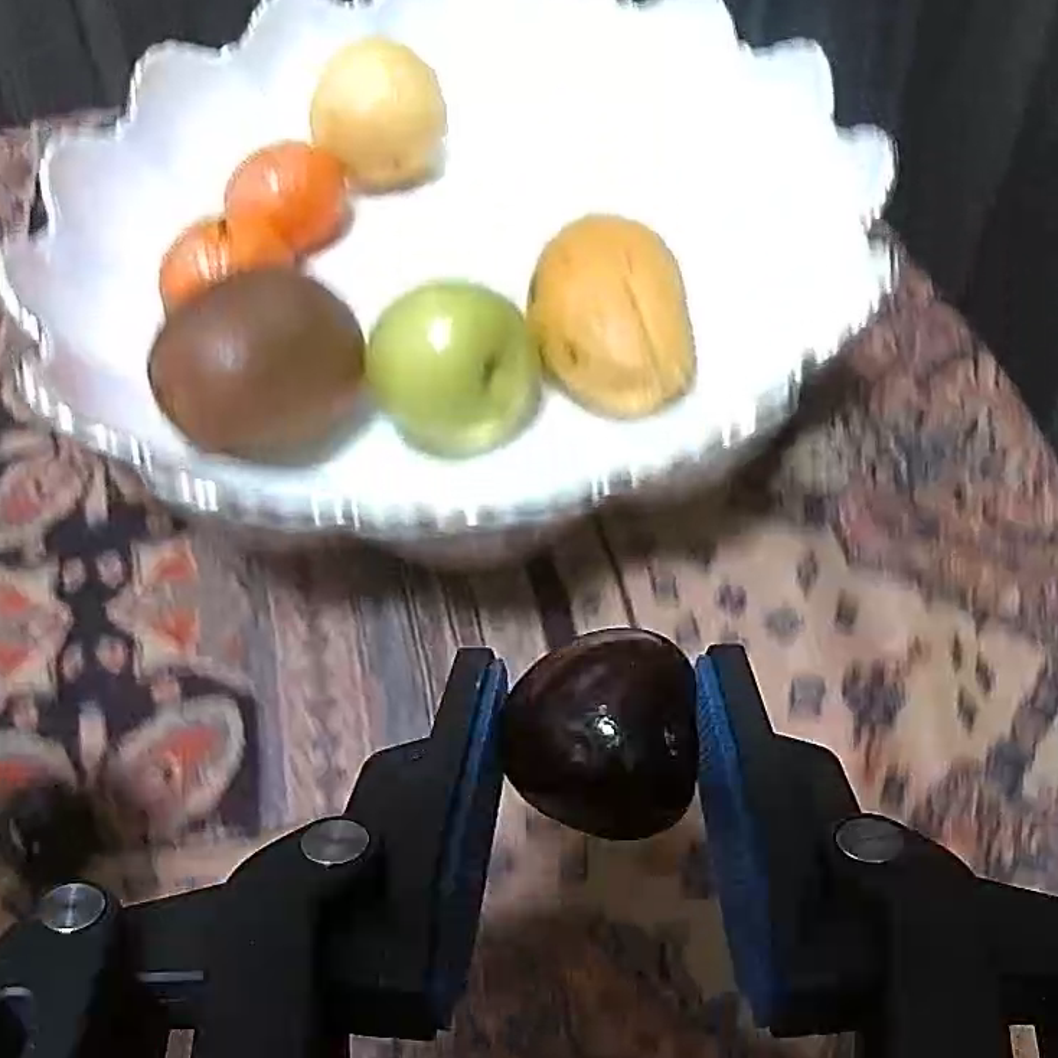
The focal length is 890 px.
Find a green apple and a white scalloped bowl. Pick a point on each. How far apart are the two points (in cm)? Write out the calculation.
Green apple: pixel (454, 365), depth ≈ 23.5 cm
White scalloped bowl: pixel (123, 139), depth ≈ 28.9 cm
Offset across the image ≈ 17.0 cm
Depth offset = 28.9 - 23.5 = 5.4 cm
Total distance = √(offset across the image² + depth offset²) = √(17.0² + 5.4²) = 17.8 cm
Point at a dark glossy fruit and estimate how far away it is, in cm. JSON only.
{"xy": [603, 732], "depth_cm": 10.2}
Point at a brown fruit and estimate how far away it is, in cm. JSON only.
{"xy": [255, 362], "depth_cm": 22.5}
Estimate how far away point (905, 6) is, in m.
0.405
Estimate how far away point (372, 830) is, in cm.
7.6
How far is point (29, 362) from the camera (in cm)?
20.3
